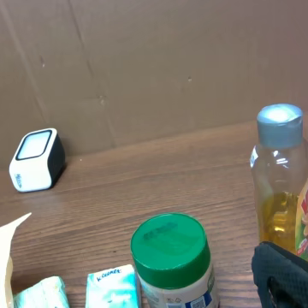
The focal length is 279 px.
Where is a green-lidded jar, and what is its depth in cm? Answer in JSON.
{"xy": [170, 257], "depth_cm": 21.9}
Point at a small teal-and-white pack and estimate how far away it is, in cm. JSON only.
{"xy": [114, 288], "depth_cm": 27.7}
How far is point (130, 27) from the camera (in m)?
0.538
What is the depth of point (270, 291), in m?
0.085
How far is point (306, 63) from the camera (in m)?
0.516
